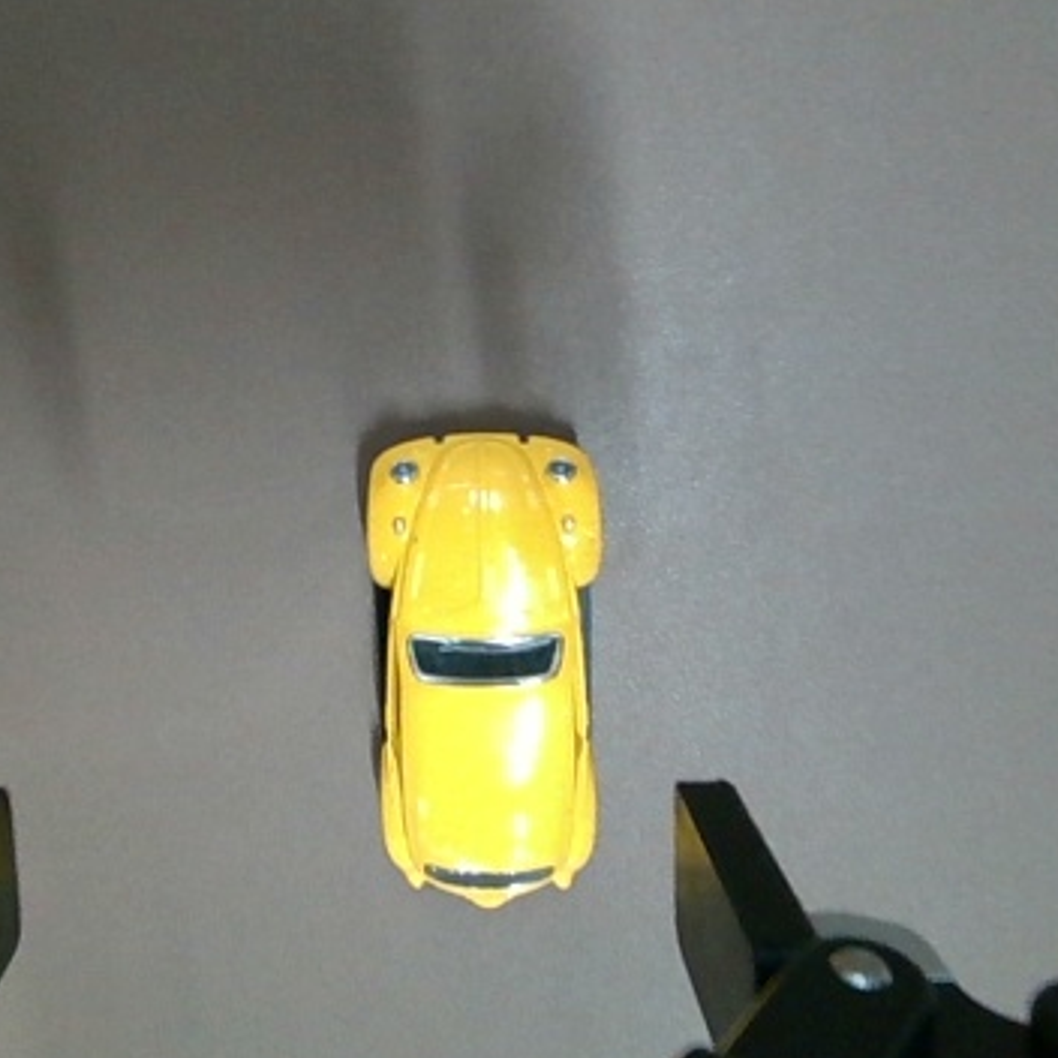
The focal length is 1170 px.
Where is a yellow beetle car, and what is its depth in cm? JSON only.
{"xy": [482, 524], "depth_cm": 21.3}
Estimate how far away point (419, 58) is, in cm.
22.2
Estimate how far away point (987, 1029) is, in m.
0.103
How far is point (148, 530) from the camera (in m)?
0.246
